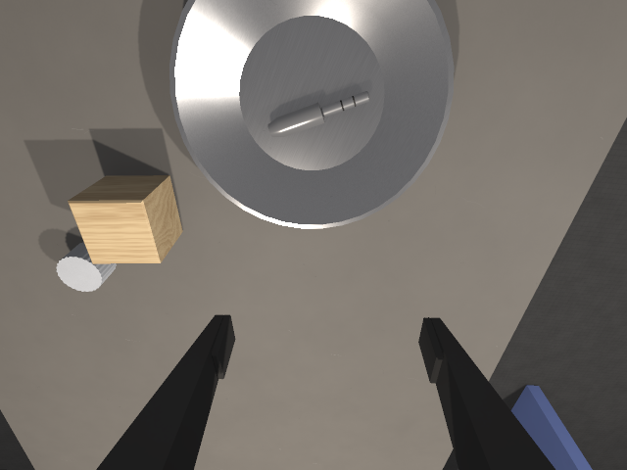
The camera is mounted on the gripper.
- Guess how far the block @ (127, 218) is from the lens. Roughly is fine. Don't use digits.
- Two hundred nine millimetres.
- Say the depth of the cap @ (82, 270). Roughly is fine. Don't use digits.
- Two hundred fifty-seven millimetres.
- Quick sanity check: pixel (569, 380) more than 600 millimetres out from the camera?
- Yes.
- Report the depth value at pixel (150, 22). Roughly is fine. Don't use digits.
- One hundred ninety-seven millimetres.
